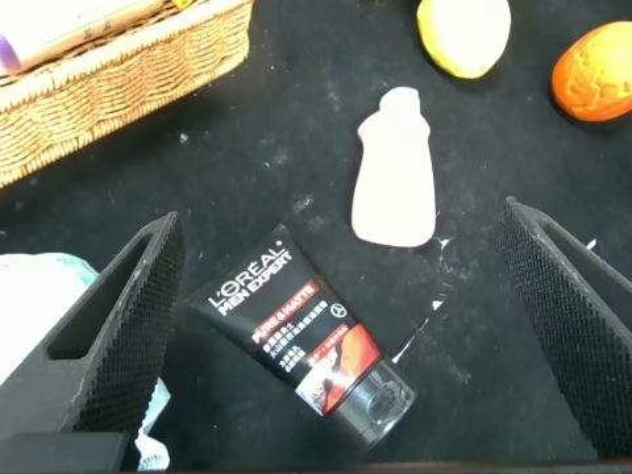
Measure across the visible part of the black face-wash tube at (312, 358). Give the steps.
Real span ≈ 12.1 cm
Edge pixels: (238, 266), (378, 439)
Apparent span = √((378 − 238)² + (439 − 266)²) = 223 px
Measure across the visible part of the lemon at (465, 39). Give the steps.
Real span ≈ 6.3 cm
Edge pixels: (421, 39), (506, 39)
Apparent span = 506 − 421 = 85 px
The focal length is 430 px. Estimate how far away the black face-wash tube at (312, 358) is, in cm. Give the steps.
Distance from the camera = focal length × real span / apparent span = 430 × 12.1 / 223 = 23.3 cm
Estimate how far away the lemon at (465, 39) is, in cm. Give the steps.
Distance from the camera = focal length × real span / apparent span = 430 × 6.3 / 85 = 31.9 cm
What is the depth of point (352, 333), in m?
0.23
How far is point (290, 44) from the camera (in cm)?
32.2
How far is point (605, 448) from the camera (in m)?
0.08
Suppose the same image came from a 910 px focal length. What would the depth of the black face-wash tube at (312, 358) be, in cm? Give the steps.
Distance from the camera = focal length × real span / apparent span = 910 × 12.1 / 223 = 49.4 cm
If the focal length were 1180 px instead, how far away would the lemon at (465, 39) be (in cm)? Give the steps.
Distance from the camera = focal length × real span / apparent span = 1180 × 6.3 / 85 = 87.5 cm
